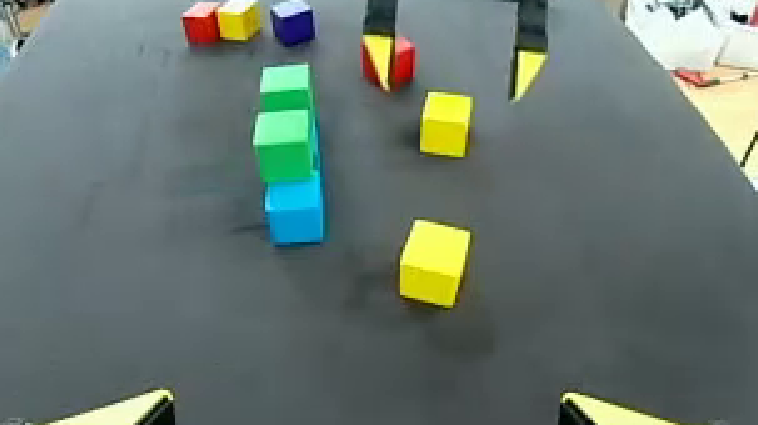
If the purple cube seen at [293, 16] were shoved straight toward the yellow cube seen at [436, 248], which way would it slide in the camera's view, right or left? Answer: right
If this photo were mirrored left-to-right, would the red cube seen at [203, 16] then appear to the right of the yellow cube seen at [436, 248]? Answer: yes
